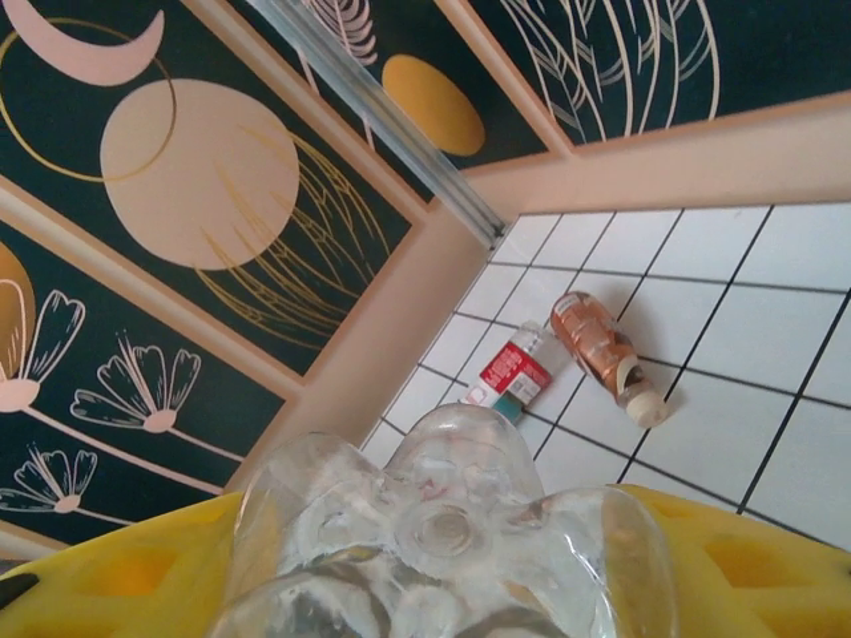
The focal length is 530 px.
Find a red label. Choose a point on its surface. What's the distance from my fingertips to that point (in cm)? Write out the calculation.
Where the fingertips would meet: at (436, 518), depth ≈ 9.3 cm
Red label: at (512, 362), depth ≈ 57.5 cm
Forward = object depth - fingertip depth = 57.5 - 9.3 = 48.2 cm
Right of the fingertips ≈ 9.3 cm
Down from the fingertips ≈ 0.7 cm
Distance = √(forward² + right² + down²) = √(48.2² + 9.3² + 0.7²) = 49.1 cm
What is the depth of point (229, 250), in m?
0.740
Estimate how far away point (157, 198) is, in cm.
68.6
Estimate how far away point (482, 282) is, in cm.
83.3
